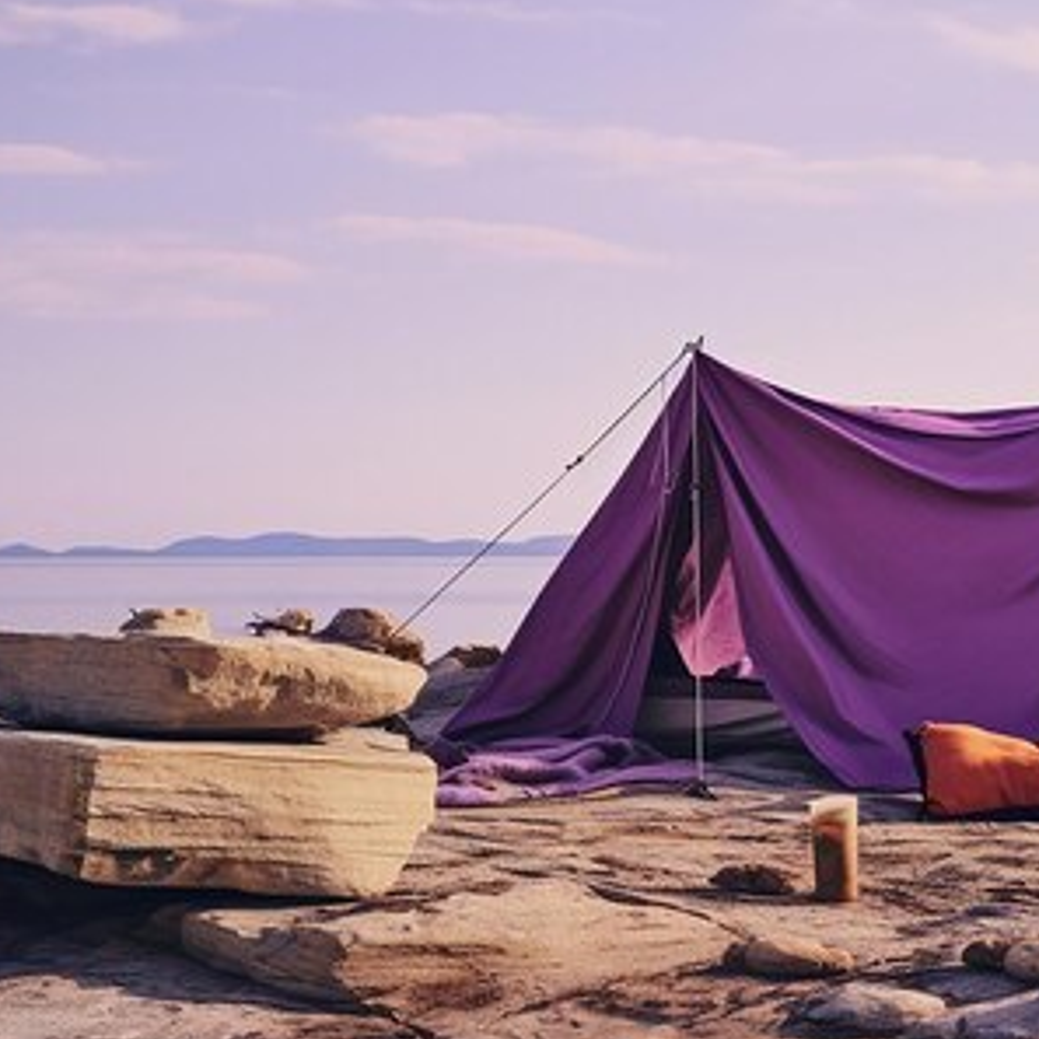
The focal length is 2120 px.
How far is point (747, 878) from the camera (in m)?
6.21
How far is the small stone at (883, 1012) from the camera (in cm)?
453.9
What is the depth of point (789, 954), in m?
4.97
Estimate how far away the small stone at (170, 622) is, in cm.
824.6
